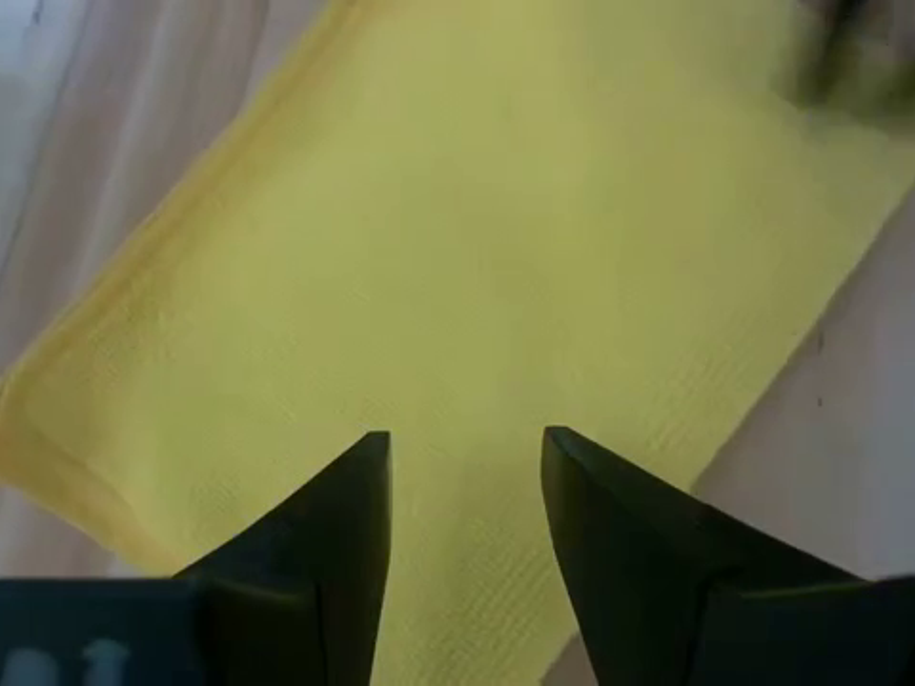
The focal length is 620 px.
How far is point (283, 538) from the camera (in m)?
0.066
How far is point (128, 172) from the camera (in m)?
0.209
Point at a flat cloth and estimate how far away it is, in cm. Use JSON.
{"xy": [462, 475], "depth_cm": 14.9}
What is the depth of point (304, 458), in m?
0.160
